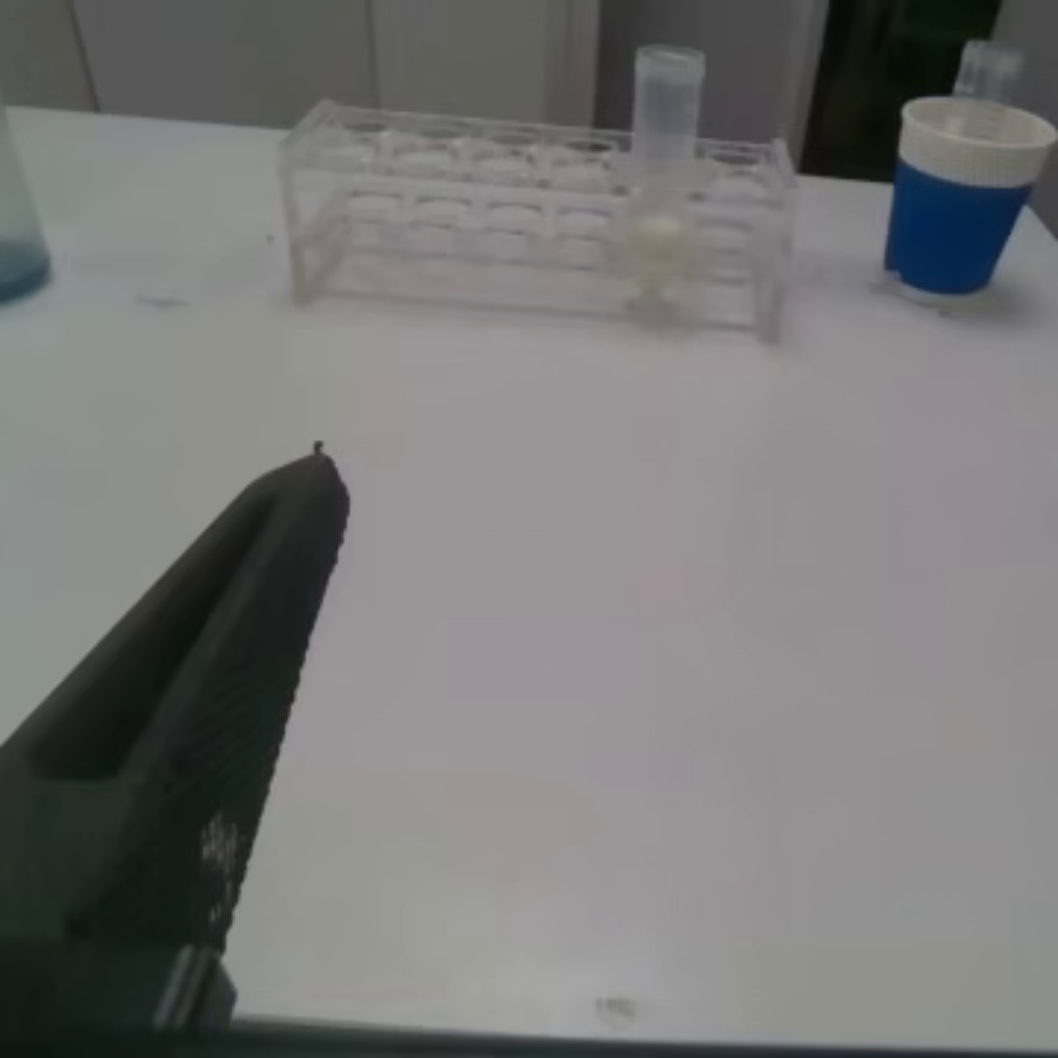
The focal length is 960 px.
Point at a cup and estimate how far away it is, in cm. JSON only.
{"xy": [977, 145], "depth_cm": 45.4}
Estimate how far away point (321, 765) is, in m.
0.266
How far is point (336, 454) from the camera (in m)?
0.375
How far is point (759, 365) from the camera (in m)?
0.452
